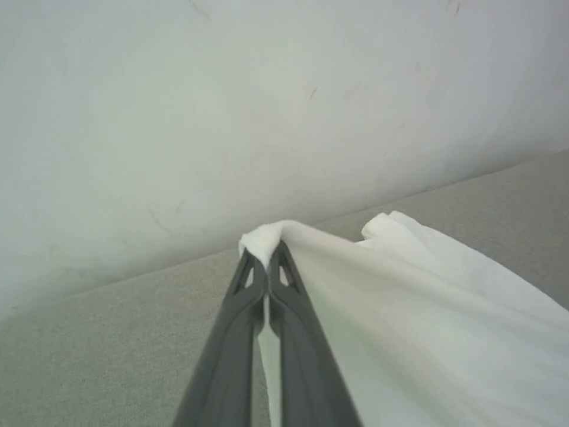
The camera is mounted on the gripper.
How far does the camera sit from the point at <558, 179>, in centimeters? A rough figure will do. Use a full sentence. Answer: The range from the camera to the point at <558, 179> is 44 cm.
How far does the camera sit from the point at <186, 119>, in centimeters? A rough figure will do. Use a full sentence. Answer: The range from the camera to the point at <186, 119> is 33 cm.
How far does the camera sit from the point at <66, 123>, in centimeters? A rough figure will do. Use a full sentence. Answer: The range from the camera to the point at <66, 123> is 30 cm.
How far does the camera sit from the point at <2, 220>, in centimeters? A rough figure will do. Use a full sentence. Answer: The range from the camera to the point at <2, 220> is 36 cm.
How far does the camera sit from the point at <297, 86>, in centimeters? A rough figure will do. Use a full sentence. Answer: The range from the camera to the point at <297, 86> is 34 cm.
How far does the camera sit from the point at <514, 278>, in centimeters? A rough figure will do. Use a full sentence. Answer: The range from the camera to the point at <514, 278> is 30 cm.
